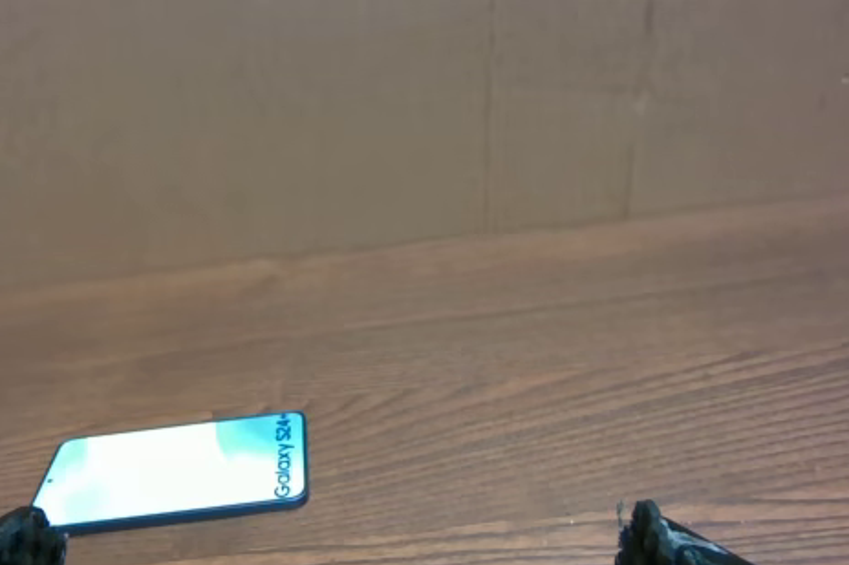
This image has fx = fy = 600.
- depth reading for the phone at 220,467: 13.6 inches
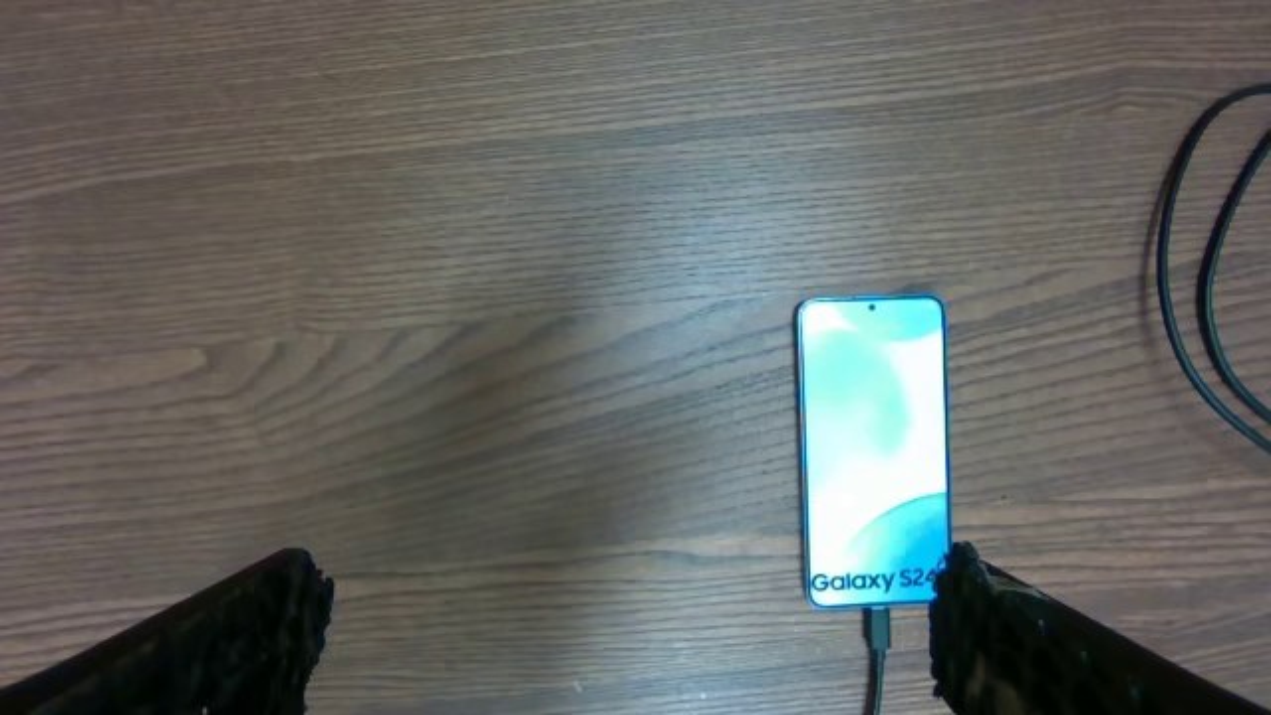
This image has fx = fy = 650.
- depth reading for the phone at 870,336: 12.8 inches
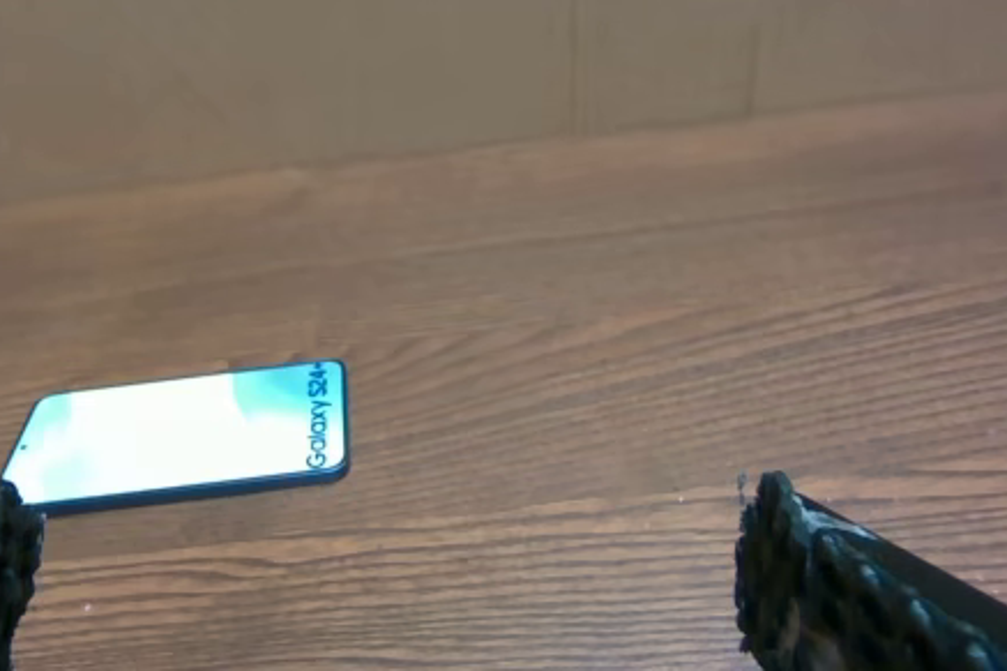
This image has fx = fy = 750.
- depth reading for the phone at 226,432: 13.5 inches
